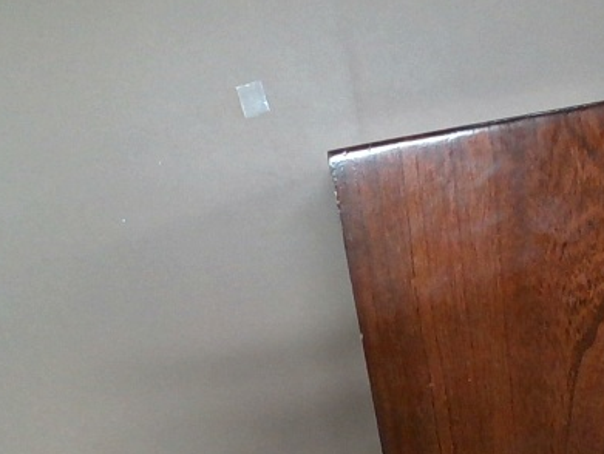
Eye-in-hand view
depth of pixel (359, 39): 554 mm
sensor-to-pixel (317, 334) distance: 568 mm
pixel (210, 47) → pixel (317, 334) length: 282 mm
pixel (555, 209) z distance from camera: 349 mm
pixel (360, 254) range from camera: 355 mm
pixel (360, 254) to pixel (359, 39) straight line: 273 mm
